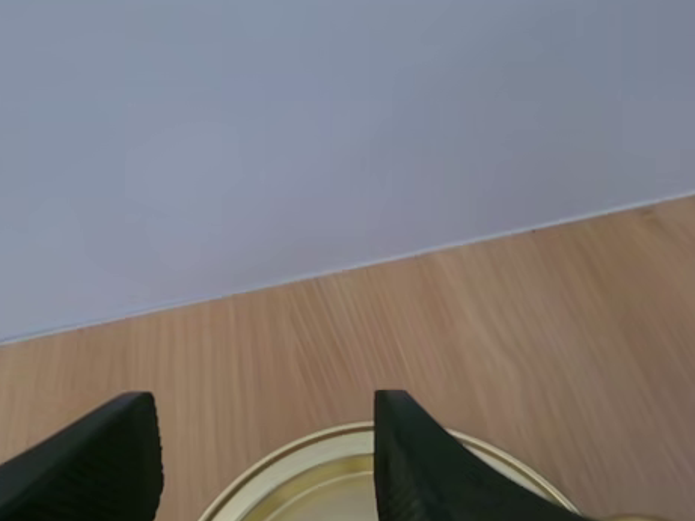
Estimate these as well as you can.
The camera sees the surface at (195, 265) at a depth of 33.1 centimetres.
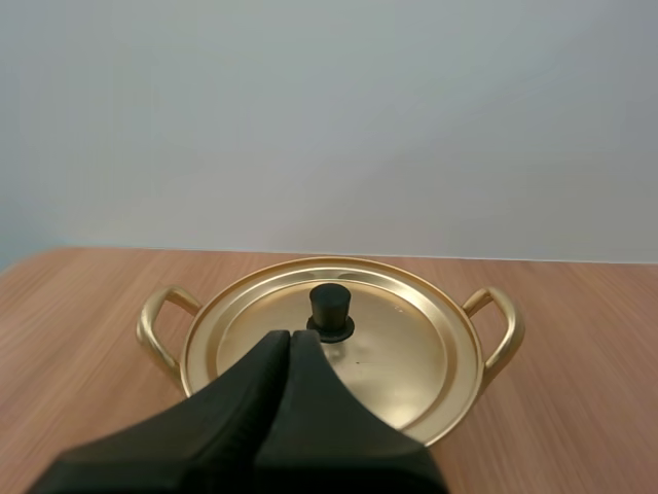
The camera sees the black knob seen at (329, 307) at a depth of 21.4 centimetres.
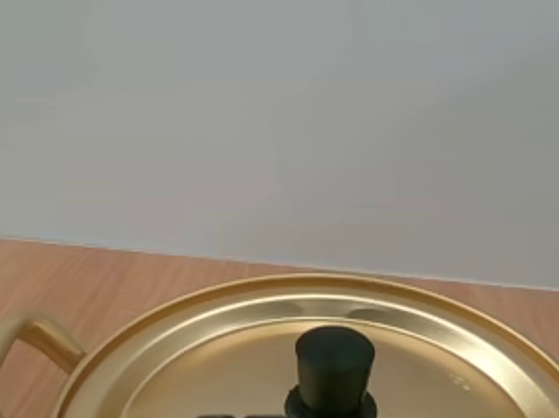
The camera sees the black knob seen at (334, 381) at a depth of 21.1 centimetres.
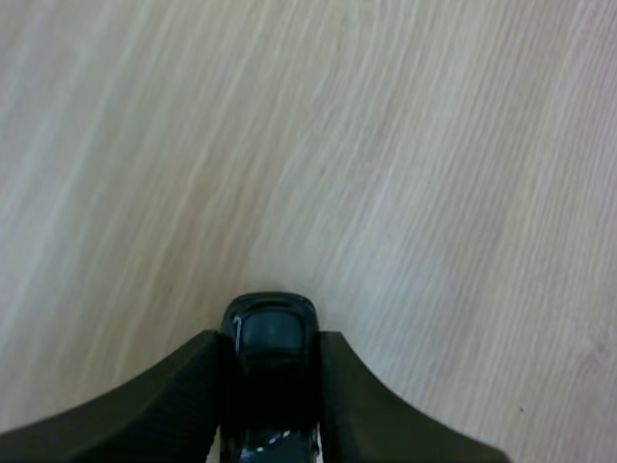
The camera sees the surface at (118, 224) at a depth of 11.6 centimetres.
